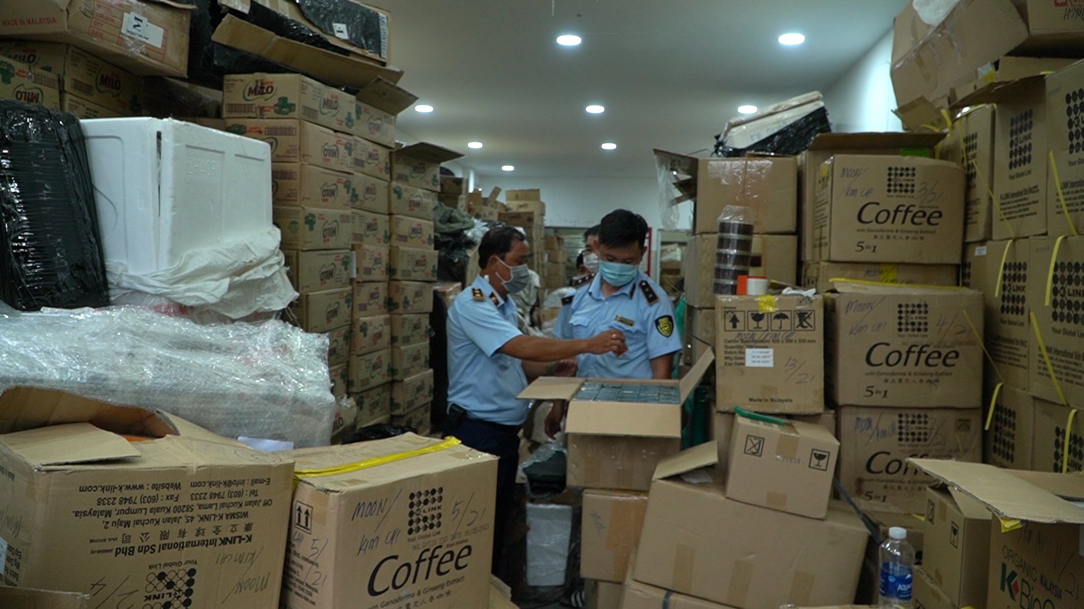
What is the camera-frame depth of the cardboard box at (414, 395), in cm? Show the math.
Edge pixels: (432, 369), (391, 415)
True span across the view: about 32.7 cm
Span in the image = sqrt((432 - 391)^2 + (415 - 369)^2) = 62 px
Focal length: about 770 px
Depth = focal length * true span / span in the image = 770 * 32.7 / 62 = 406.1 cm
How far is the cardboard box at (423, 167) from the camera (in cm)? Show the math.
Edge pixels: (391, 179), (463, 155)
True span across the view: about 41.3 cm
Span in the image = sqrt((463 - 391)^2 + (179 - 155)^2) = 76 px
Depth = focal length * true span / span in the image = 770 * 41.3 / 76 = 418.4 cm
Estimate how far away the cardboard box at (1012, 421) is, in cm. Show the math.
Edge pixels: (1009, 386), (1006, 467)
True span across the view: about 20.7 cm
Span in the image = sqrt((1009 - 1006)^2 + (467 - 386)^2) = 81 px
Depth = focal length * true span / span in the image = 770 * 20.7 / 81 = 196.8 cm
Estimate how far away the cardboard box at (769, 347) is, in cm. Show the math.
Edge pixels: (770, 294), (771, 414)
True span across the view: about 31.9 cm
Span in the image = sqrt((771 - 770)^2 + (414 - 294)^2) = 120 px
Depth = focal length * true span / span in the image = 770 * 31.9 / 120 = 204.7 cm
